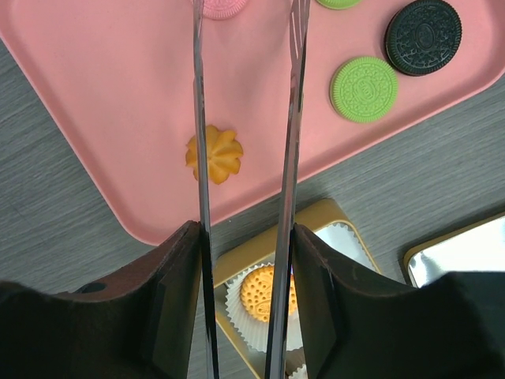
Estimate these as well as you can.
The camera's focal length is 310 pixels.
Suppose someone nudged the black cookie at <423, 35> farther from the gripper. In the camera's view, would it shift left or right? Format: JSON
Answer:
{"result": "right"}
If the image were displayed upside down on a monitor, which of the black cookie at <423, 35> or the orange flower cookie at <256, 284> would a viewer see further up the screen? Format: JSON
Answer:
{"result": "the orange flower cookie"}
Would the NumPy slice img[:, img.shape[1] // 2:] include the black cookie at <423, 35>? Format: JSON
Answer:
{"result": "yes"}
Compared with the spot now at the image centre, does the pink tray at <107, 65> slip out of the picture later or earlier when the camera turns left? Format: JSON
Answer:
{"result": "later"}
